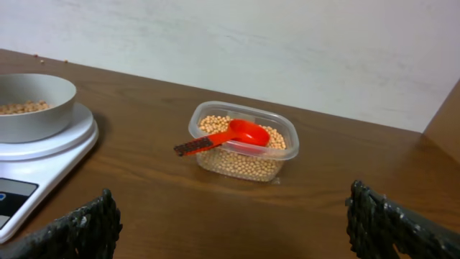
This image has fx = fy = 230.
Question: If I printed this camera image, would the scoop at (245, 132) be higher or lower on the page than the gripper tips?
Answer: Higher

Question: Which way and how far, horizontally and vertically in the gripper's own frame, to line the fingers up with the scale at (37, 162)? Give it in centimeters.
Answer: 22.6 left, 7.9 down

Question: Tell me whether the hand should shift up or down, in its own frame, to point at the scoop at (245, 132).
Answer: down

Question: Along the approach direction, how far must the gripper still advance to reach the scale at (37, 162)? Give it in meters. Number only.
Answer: 0.159

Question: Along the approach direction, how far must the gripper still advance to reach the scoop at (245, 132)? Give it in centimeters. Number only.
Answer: 24.2

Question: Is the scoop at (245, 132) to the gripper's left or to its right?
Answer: right

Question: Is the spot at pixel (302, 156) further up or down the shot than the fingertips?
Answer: Up

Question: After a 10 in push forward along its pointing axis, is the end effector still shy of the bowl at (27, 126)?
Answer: Nope

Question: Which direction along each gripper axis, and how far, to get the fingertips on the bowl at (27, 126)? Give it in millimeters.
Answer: 226 left, 35 down, 163 forward

